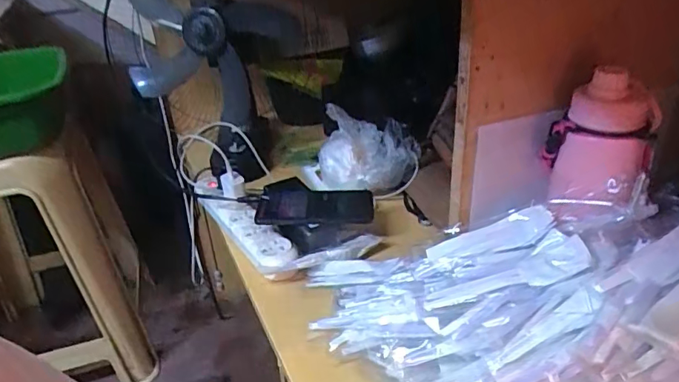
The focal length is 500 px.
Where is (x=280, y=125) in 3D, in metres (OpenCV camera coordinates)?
(-0.122, -0.136, 1.038)

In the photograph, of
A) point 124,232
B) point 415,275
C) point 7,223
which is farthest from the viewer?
point 124,232

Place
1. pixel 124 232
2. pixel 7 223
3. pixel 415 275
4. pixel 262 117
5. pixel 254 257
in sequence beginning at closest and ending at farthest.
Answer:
1. pixel 415 275
2. pixel 254 257
3. pixel 262 117
4. pixel 7 223
5. pixel 124 232

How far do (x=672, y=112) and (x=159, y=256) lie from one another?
138.8 centimetres

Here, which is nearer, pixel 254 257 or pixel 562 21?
pixel 562 21

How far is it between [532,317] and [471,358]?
0.065 metres

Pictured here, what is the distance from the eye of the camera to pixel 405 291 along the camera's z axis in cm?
53.6

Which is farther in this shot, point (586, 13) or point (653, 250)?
point (586, 13)

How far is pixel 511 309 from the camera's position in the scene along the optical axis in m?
0.447

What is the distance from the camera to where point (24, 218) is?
120.3cm

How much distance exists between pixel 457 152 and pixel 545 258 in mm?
134

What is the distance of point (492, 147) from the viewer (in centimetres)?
50.9

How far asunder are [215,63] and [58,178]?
0.393m

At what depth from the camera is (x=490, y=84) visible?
1.537ft

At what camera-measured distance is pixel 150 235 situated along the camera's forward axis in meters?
1.527

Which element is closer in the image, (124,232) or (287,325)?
(287,325)

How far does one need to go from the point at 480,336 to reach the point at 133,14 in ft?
2.667

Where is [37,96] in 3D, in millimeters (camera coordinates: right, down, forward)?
(-593, -185, 981)

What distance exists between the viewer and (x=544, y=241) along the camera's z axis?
482 millimetres

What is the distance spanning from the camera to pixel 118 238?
1315 millimetres

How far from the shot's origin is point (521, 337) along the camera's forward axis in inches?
16.35

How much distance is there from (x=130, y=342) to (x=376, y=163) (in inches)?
29.59

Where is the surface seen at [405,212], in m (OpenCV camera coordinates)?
(0.101, 0.032, 0.768)
